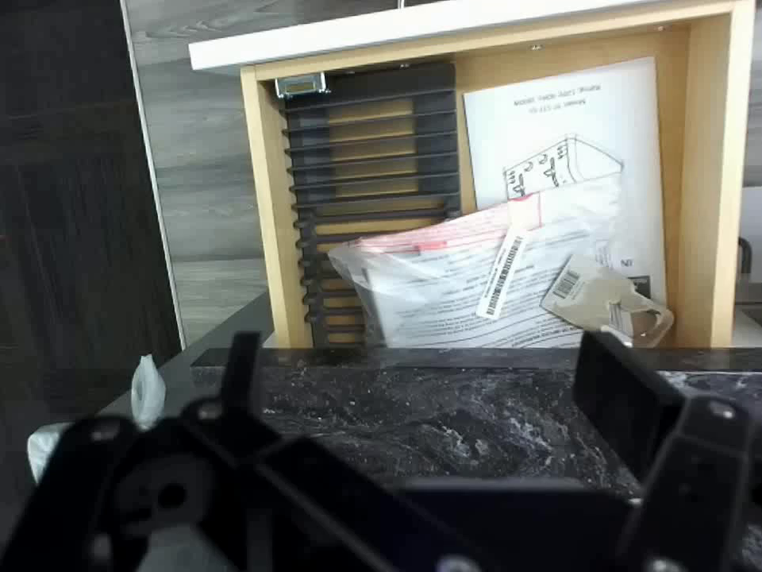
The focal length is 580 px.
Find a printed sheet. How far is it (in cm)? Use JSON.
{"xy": [590, 120], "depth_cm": 47.8}
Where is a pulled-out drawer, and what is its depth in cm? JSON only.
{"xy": [275, 206], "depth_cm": 49.7}
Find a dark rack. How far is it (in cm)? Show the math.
Pixel: (431, 150)
Edge pixels: (296, 214), (459, 194)
Apparent size = √((459 − 296)² + (214 − 194)²) = 164 px
True size ≈ 15.0 cm
Distance = focal length × true size ÷ apparent size = 580 × 15.0 ÷ 164 = 53.0 cm
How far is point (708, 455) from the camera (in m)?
0.094
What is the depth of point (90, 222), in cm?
152.0
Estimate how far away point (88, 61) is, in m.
1.401
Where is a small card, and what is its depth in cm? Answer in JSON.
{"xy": [569, 297], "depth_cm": 51.3}
